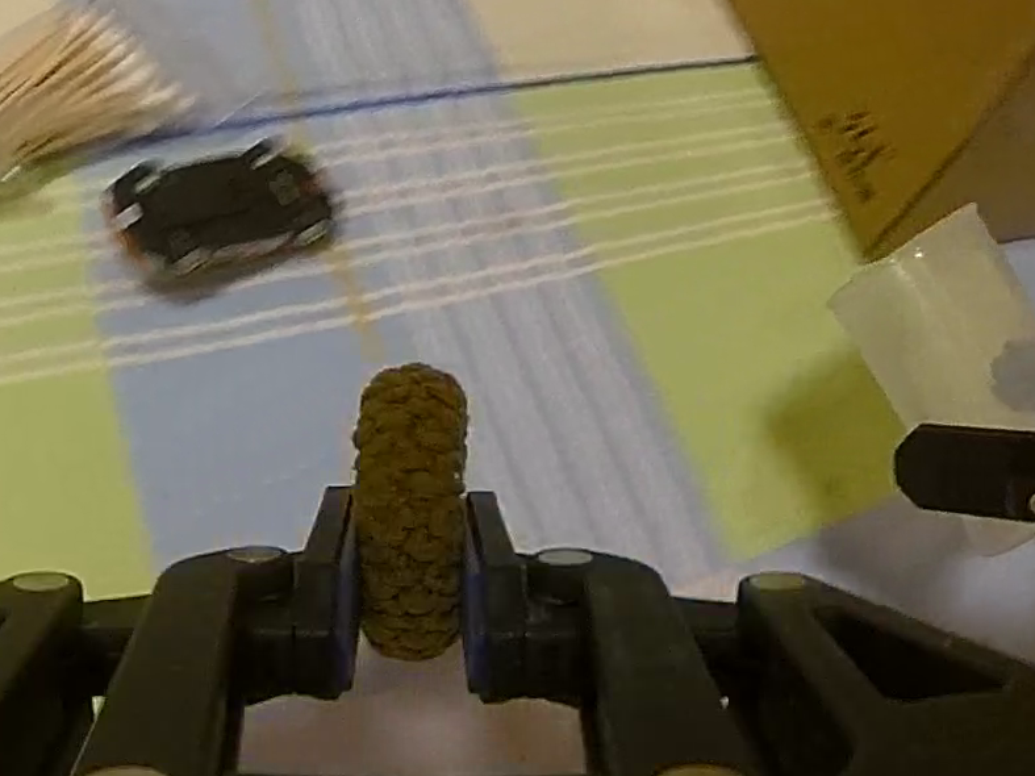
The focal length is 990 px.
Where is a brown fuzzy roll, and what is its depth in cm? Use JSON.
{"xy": [412, 413], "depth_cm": 13.6}
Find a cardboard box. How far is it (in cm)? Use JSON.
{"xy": [944, 63], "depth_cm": 26.7}
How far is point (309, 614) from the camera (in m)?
0.099
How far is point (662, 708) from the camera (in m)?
0.071
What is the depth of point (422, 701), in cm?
21.9
